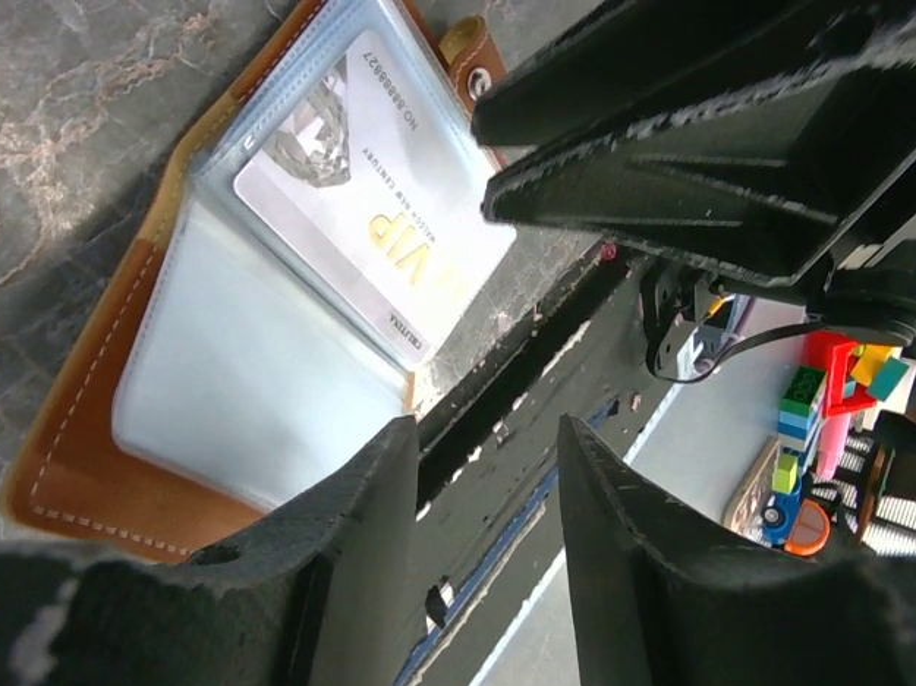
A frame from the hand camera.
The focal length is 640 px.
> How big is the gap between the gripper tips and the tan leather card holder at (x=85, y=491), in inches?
3.2
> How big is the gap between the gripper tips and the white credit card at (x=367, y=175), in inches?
3.0
